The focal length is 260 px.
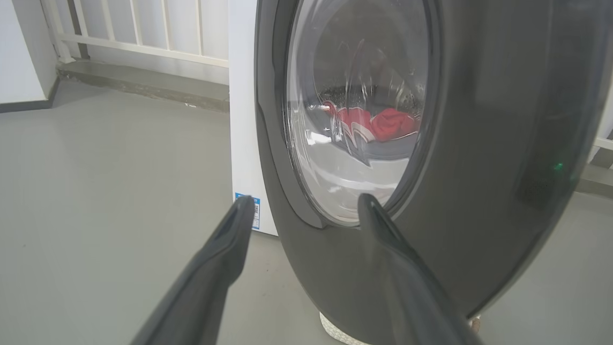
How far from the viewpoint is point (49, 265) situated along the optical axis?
22.78 inches

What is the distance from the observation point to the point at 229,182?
0.94 m

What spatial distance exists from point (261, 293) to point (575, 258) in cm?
103.0

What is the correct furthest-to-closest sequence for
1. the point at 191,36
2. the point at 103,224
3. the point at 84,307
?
1. the point at 191,36
2. the point at 103,224
3. the point at 84,307

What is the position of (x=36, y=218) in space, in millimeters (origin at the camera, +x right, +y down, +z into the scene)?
(-752, 128, 690)

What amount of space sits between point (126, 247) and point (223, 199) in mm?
293

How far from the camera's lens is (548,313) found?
63.7 centimetres

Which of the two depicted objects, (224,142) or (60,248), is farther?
(224,142)

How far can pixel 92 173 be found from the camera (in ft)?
2.91

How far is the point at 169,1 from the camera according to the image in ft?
3.53

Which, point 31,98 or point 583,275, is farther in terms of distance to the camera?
point 31,98

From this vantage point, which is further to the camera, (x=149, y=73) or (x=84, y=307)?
(x=149, y=73)

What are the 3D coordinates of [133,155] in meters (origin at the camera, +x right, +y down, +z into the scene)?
(-0.681, -0.066, 1.014)

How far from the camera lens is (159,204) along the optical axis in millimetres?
800

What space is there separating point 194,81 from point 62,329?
1.13 m

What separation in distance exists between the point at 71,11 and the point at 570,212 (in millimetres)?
2415

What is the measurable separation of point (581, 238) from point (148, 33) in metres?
1.96

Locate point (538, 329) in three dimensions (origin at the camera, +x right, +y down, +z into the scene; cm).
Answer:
(56.6, 38.1, 59.7)

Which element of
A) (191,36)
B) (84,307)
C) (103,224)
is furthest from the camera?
(191,36)

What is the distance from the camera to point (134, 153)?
102.2cm

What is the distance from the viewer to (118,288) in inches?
22.07

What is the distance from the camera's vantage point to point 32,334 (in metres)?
0.46

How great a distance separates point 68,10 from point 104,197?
3.421ft
